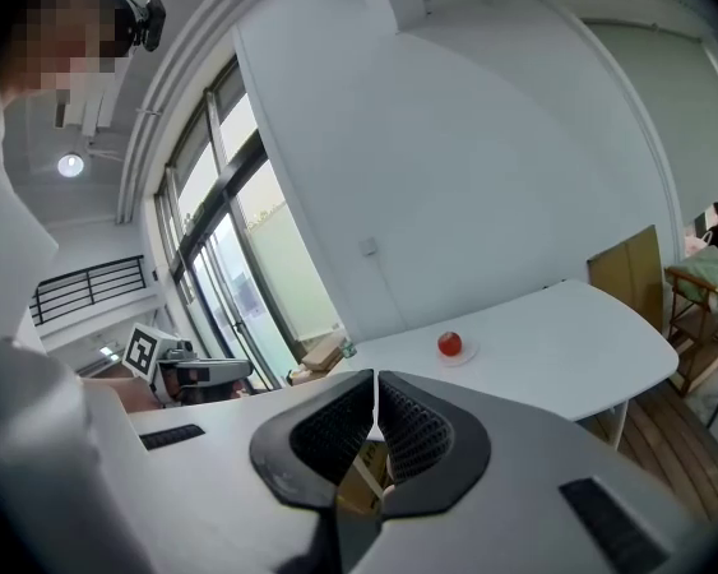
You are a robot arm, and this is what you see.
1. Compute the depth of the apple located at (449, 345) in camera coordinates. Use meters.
0.569
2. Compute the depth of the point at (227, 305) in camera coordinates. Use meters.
2.136
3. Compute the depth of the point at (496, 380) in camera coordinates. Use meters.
0.381
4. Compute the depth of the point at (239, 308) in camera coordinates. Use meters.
2.074
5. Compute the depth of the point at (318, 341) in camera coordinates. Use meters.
1.724
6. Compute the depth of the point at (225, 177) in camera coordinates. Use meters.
1.609
